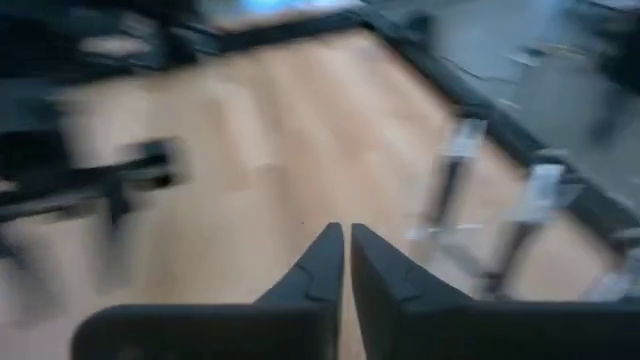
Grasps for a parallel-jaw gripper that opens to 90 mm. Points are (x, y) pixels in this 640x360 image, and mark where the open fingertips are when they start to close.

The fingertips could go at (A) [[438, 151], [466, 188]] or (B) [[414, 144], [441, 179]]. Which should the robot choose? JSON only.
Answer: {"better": "A", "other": "finger_hits_object"}

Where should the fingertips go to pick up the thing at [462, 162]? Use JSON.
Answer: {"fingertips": [[430, 160], [478, 178]]}

